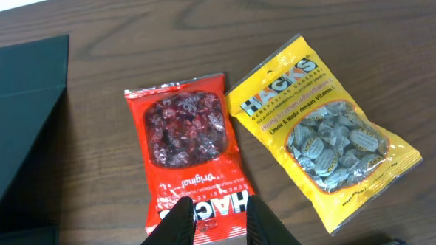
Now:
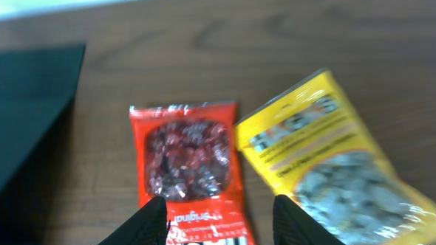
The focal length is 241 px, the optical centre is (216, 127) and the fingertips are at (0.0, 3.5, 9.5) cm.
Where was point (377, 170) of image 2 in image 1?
[357, 117]
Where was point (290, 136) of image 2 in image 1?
[276, 97]
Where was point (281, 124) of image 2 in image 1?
[268, 88]
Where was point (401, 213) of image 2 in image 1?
[380, 151]
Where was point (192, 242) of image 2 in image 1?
[200, 201]
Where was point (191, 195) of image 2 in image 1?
[194, 160]
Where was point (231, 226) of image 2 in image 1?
[234, 183]
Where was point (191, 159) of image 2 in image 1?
[190, 128]
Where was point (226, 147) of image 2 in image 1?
[220, 115]
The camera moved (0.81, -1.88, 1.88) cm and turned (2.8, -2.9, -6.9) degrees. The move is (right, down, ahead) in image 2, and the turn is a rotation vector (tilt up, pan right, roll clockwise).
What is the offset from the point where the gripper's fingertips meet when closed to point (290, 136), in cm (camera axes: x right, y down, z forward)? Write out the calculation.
In image 1: (276, 97)
Lens distortion: small
Without the rotation = (276, 97) rotated by (-2.8, 2.9, 6.9) degrees = (291, 117)
Disparity in y = 117 - 136 = -19 px
Pixels from centre = 117 - 127 = -10 px
Depth = (focal length · move down - pixels from centre · move ahead) / disparity = (241 · (-1.88) - (-10) · 1.88) / (-19) = (-453.08 - (-18.8)) / (-19) = -434.28 / (-19) = 22.9 cm
Right of the camera = (x - centre x) · depth / focal length = (290 - 216) · 22.9 / 241 = 7.0 cm
Down from the camera = (y - centre y) · depth / focal length = (136 - 127) · 22.9 / 241 = 0.9 cm
Offset = (right, down, depth) - fingertips = (7.0, 0.9, 22.9) - (0.0, 3.5, 9.5) = (7.0, -2.6, 13.4) cm
Would the fingertips close on that exact spot? no
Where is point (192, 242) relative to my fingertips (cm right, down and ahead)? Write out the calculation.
In image 1: (200, 201)
Lens distortion: small
Without the rotation = (200, 201) rotated by (-2.8, 2.9, 6.9) degrees = (202, 212)
Disparity in y = 212 - 242 = -30 px
Pixels from centre = 212 - 127 = 85 px
Depth = (focal length · move down - pixels from centre · move ahead) / disparity = (241 · (-1.88) - 85 · 1.88) / (-30) = (-453.08 - 159.8) / (-30) = -612.88 / (-30) = 20.4 cm
Right of the camera = (x - centre x) · depth / focal length = (192 - 216) · 20.4 / 241 = -2.0 cm
Down from the camera = (y - centre y) · depth / focal length = (242 - 127) · 20.4 / 241 = 9.7 cm
Offset = (right, down, depth) - fingertips = (-2.0, 9.7, 20.4) - (0.0, 3.5, 9.5) = (-2.0, 6.2, 10.9) cm
Would the fingertips close on that exact spot? no
